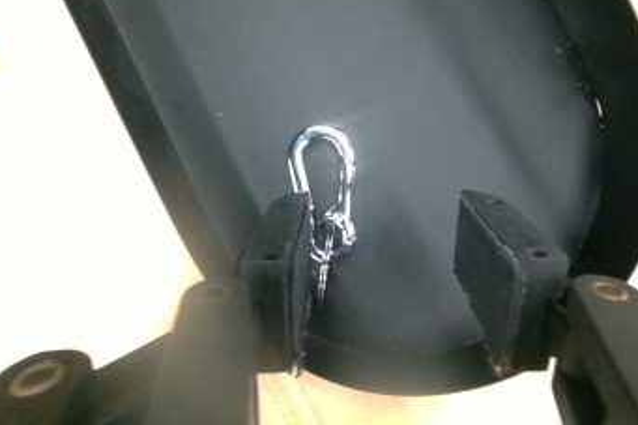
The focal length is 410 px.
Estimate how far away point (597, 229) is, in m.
0.15
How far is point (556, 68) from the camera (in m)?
0.15
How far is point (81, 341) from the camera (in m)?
0.14
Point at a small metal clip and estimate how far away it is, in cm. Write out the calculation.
Position in the image: (333, 223)
Opposite edges: (321, 126), (321, 298)
Apparent size = 298 − 126 = 172 px
Real size ≈ 6.3 cm
Distance from the camera = focal length × real size / apparent size = 410 × 6.3 / 172 = 15.0 cm
